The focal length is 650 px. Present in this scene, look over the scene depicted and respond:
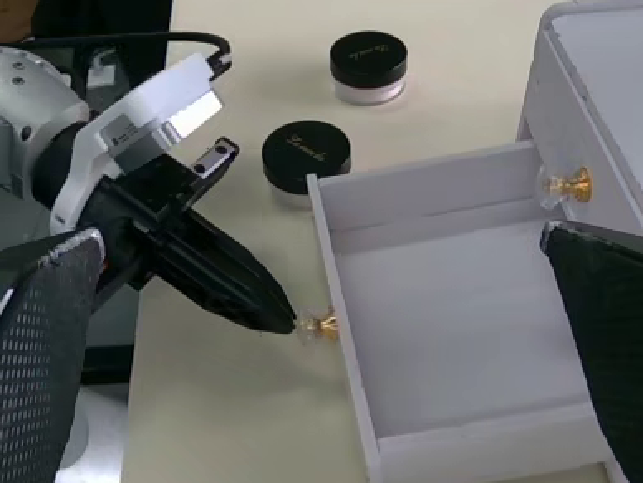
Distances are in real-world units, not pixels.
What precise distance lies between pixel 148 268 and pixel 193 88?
0.290 feet

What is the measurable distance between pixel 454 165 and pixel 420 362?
0.322ft

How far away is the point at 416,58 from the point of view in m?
0.483

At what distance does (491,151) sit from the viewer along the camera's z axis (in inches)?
12.98

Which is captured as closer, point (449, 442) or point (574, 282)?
point (574, 282)

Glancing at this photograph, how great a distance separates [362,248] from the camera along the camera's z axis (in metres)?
0.361

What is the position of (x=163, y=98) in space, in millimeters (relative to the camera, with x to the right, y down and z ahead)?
(-61, -55, 243)

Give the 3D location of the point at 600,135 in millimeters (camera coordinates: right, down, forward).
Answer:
(105, -41, 253)

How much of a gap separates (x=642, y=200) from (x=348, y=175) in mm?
141

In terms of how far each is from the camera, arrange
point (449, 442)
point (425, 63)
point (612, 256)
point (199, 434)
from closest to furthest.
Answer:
point (612, 256) → point (449, 442) → point (199, 434) → point (425, 63)

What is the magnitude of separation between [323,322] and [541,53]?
16.0 centimetres

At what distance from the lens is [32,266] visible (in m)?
0.075

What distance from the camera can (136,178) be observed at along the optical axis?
0.906ft

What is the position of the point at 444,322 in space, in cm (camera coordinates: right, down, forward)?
(6.0, 3.9, 33.0)

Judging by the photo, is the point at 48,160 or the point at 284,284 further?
the point at 284,284

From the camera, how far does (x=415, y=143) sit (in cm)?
42.3

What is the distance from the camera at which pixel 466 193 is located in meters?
0.346

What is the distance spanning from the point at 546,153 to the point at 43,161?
0.762 ft

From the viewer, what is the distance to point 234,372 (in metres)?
0.318

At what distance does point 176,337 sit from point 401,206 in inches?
5.35

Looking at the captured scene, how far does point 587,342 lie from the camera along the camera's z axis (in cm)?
9.7

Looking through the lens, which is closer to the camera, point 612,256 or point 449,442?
point 612,256

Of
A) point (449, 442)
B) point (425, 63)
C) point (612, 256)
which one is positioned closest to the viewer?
point (612, 256)
